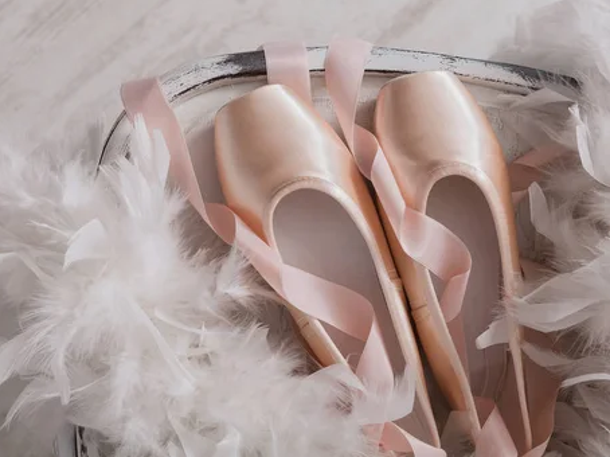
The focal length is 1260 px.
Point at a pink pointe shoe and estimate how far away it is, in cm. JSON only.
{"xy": [485, 223], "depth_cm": 73.3}
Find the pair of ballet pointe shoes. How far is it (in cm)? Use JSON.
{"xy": [368, 250], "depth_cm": 72.2}
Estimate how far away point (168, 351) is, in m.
0.648
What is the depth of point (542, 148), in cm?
73.9
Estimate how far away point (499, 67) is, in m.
0.753
